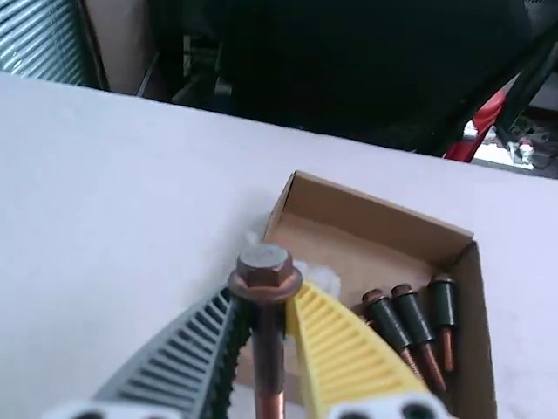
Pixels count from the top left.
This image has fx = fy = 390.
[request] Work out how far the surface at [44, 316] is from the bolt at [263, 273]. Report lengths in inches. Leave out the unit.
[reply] 8.0
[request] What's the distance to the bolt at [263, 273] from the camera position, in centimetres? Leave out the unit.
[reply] 11.3
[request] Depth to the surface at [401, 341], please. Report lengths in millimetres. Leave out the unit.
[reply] 268
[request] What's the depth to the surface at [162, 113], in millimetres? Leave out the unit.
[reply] 433
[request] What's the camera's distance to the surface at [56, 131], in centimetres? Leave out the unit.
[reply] 37.8
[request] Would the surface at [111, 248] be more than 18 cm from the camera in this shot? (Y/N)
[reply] Y.
